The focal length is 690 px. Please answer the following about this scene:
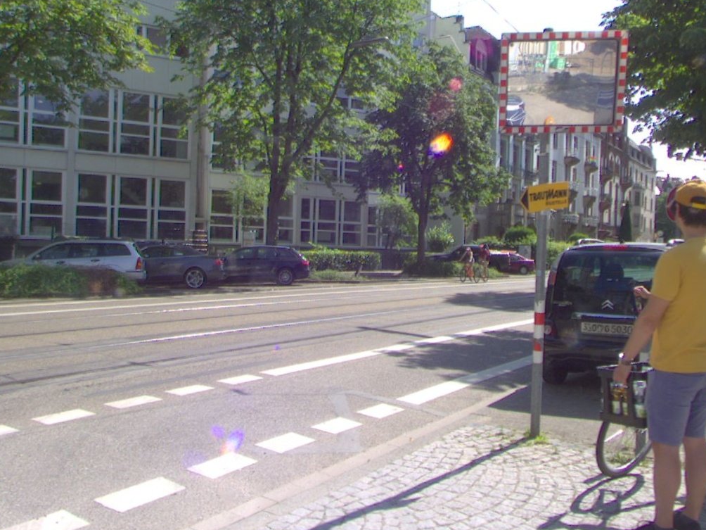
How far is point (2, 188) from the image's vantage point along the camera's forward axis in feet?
108

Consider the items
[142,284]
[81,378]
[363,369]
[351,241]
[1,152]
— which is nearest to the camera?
[81,378]

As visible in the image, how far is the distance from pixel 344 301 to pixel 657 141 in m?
8.51

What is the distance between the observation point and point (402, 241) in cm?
4602

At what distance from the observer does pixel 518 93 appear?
5224mm

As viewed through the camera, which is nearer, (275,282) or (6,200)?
(275,282)

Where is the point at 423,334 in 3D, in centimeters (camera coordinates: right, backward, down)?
(123, -1217, 117)

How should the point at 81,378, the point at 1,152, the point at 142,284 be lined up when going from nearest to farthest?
the point at 81,378, the point at 142,284, the point at 1,152

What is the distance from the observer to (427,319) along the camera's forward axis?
14891 millimetres

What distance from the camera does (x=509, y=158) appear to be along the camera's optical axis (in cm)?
6245

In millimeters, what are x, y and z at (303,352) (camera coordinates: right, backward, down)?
(-703, -9717, 1173)

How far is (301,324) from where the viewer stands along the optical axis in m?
13.0

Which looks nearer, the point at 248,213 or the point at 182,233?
the point at 182,233

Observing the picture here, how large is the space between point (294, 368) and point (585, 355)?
3294mm

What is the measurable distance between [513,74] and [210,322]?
345 inches

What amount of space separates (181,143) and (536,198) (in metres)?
47.0

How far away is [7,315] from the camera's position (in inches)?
508

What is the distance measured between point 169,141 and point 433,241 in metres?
23.8

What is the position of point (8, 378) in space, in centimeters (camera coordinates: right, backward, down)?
(-362, -716, 114)

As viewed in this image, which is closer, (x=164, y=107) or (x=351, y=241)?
(x=164, y=107)

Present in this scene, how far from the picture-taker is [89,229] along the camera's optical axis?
25449 mm

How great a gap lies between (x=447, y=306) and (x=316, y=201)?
24.5 meters

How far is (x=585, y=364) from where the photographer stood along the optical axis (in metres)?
7.46
